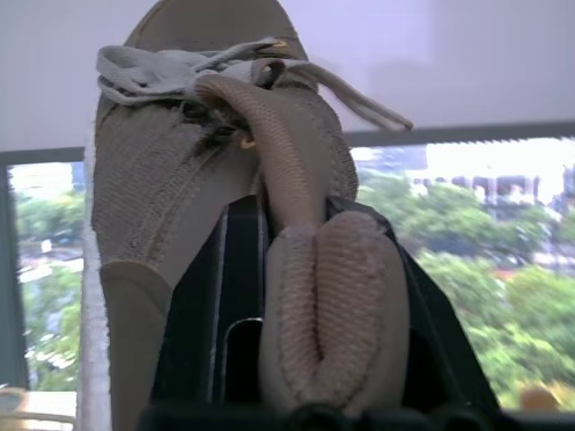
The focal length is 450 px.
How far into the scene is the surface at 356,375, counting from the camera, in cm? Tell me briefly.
The scene depth at the surface at 356,375 is 6.0 cm.

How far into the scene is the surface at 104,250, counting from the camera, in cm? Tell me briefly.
The scene depth at the surface at 104,250 is 11.6 cm.

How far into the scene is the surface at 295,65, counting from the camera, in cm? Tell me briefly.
The scene depth at the surface at 295,65 is 14.1 cm.

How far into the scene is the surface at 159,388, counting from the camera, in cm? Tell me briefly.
The scene depth at the surface at 159,388 is 6.4 cm.

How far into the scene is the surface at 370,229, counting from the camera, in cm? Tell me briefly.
The scene depth at the surface at 370,229 is 6.8 cm.

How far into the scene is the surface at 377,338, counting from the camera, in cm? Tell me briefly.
The scene depth at the surface at 377,338 is 6.1 cm.

